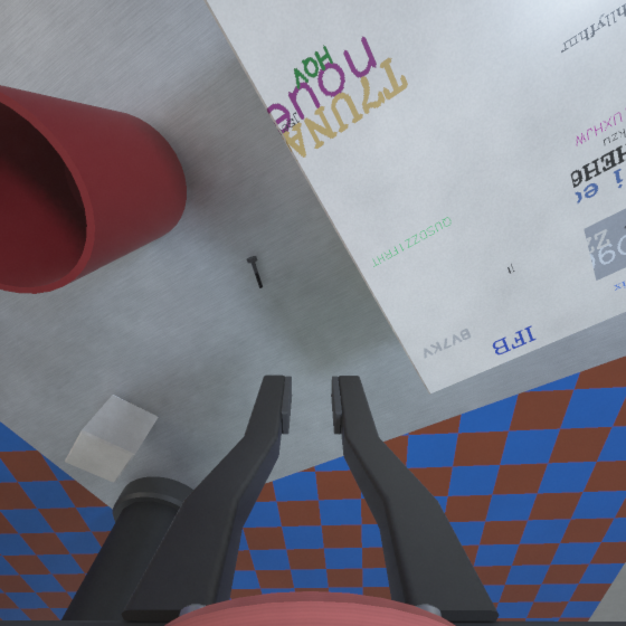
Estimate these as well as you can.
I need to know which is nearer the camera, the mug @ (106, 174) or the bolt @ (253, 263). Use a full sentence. Looking at the mug @ (106, 174) and the bolt @ (253, 263), what sits nearer the lens is the mug.
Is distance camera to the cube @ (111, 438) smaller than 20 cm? Nope.
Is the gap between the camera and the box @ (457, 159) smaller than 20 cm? Yep.
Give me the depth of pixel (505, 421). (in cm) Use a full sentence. The z-distance from the camera to pixel (505, 421) is 28.8 cm.
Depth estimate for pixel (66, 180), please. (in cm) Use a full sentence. Looking through the camera, pixel (66, 180) is about 20.0 cm away.
